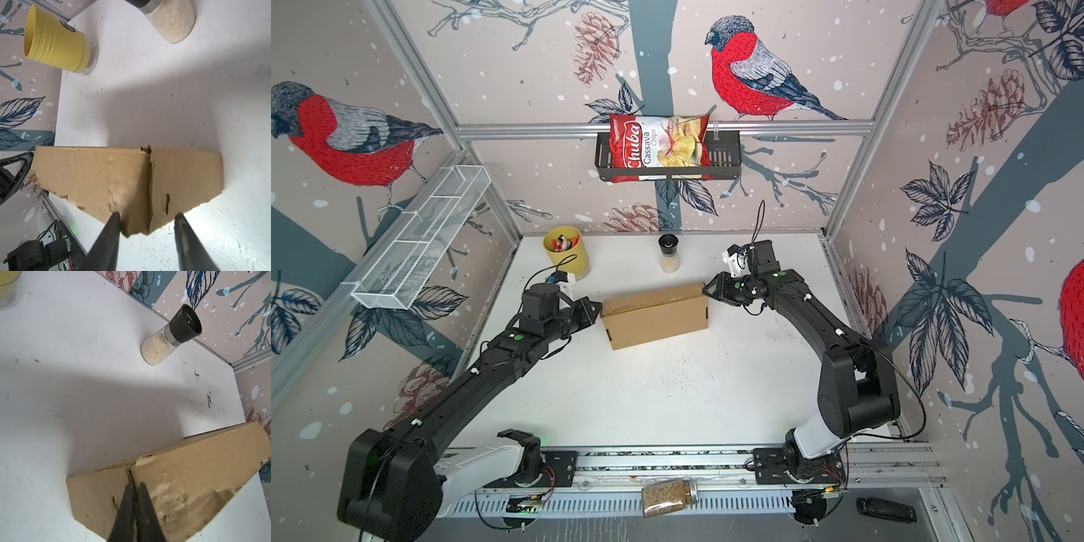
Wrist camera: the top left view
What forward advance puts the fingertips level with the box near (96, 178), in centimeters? 3.4 cm
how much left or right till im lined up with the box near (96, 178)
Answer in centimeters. 4.1 cm left
